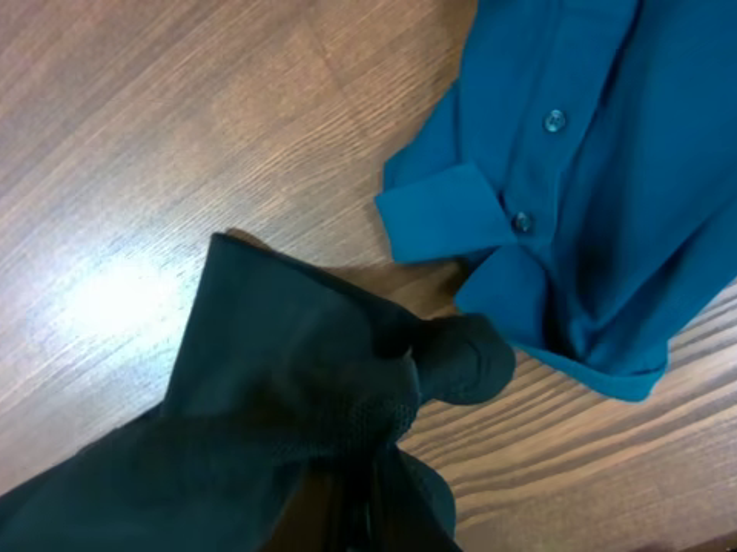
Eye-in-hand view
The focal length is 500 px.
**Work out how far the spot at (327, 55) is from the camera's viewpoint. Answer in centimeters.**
About 34.1cm from the camera.

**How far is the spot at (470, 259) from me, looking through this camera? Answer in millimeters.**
Estimated at 318mm.

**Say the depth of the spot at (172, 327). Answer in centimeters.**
I'd say 40.1cm.

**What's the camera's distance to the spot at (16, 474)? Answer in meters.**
Maybe 0.467m.

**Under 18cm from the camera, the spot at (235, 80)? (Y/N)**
N

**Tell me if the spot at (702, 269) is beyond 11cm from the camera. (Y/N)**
Y

